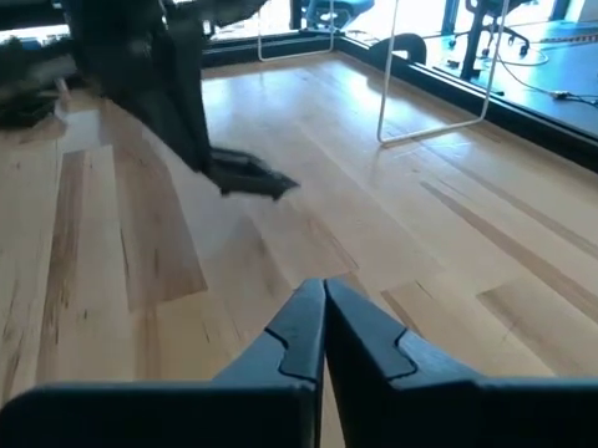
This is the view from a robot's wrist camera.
Compare the point at (502, 360) with the point at (142, 196): which one is closer to the camera? The point at (502, 360)
The point at (71, 151) — depth, in cm? 38.0 cm
Is the point at (218, 97) in excess of 90 cm from the lens? Write 1 for yes and 0 for no. 0
Estimate depth: the point at (265, 359). Answer in cm. 6.4 cm
How much distance separates the camera from the point at (345, 238), in cm? 26.9 cm
From the camera, how far is the point at (242, 364), in cm? 6.3 cm
I want to know how far the point at (242, 364) is from the point at (265, 359). Answer in cm. 0.4 cm
